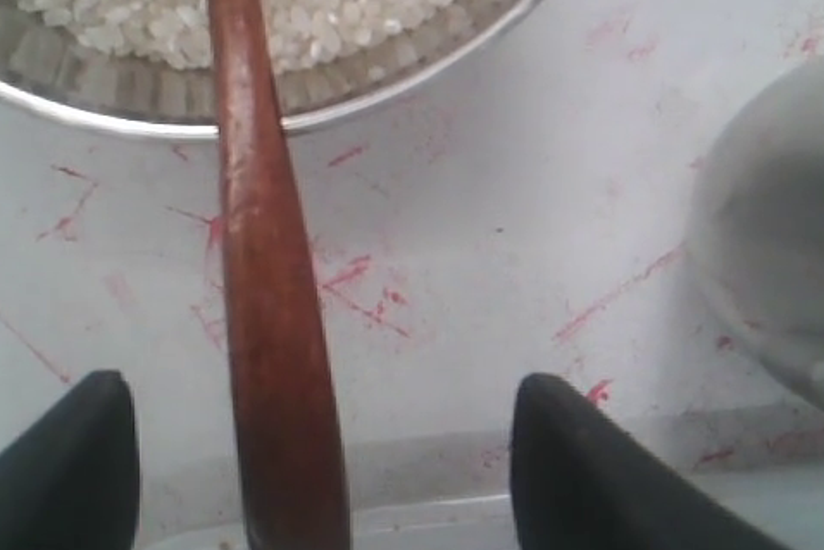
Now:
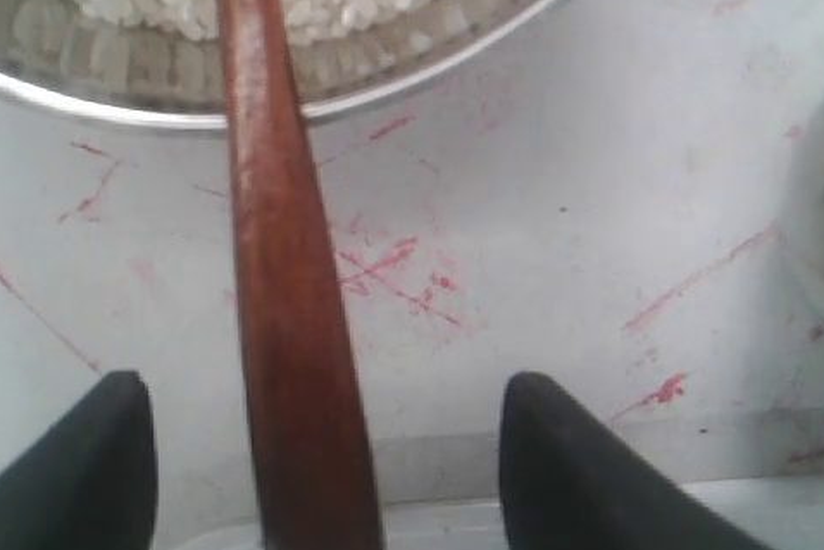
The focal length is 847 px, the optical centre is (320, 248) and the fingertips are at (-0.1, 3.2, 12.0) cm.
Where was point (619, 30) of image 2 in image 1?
[545, 72]
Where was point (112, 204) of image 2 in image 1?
[89, 224]
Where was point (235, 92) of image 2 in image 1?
[226, 105]
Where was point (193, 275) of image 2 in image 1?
[164, 291]
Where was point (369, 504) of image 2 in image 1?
[337, 475]
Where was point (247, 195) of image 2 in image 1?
[235, 193]
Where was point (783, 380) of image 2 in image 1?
[693, 385]
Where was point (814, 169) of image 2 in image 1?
[714, 194]
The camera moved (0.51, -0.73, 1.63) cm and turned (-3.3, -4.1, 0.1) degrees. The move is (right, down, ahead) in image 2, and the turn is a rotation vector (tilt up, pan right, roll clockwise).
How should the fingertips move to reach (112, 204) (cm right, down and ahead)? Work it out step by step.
In image 1: (89, 224)
Lens distortion: small
Without the rotation = (89, 224) rotated by (3.3, 4.1, -0.1) degrees = (152, 176)
Parallax in x = 152 - 112 = 40 px
Pixels from centre = 152 - 320 = -168 px
Depth = (focal length * move right - pixels from centre * move ahead) / parallax = (847 * 0.51 - (-168) * 1.63) / 40 = (431.97 - (-273.84)) / 40 = 705.81 / 40 = 17.6 cm
Right of the camera = (x - centre x) * depth / focal length = (112 - 320) * 17.6 / 847 = -4.3 cm
Down from the camera = (y - centre y) * depth / focal length = (204 - 248) * 17.6 / 847 = -0.9 cm
Offset = (right, down, depth) - fingertips = (-4.3, -0.9, 17.6) - (-0.1, 3.2, 12.0) = (-4.2, -4.1, 5.6) cm
Would closing now pinch that exact spot? no
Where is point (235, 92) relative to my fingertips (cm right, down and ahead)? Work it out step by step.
In image 1: (226, 105)
Lens distortion: small
Without the rotation = (226, 105) rotated by (3.3, 4.1, -0.1) degrees = (286, 55)
Parallax in x = 286 - 235 = 51 px
Pixels from centre = 286 - 320 = -34 px
Depth = (focal length * move right - pixels from centre * move ahead) / parallax = (847 * 0.51 - (-34) * 1.63) / 51 = (431.97 - (-55.42)) / 51 = 487.39 / 51 = 9.6 cm
Right of the camera = (x - centre x) * depth / focal length = (235 - 320) * 9.6 / 847 = -1.0 cm
Down from the camera = (y - centre y) * depth / focal length = (92 - 248) * 9.6 / 847 = -1.8 cm
Offset = (right, down, depth) - fingertips = (-1.0, -1.8, 9.6) - (-0.1, 3.2, 12.0) = (-0.9, -5.0, -2.4) cm
Would closing now pinch that exact spot? no
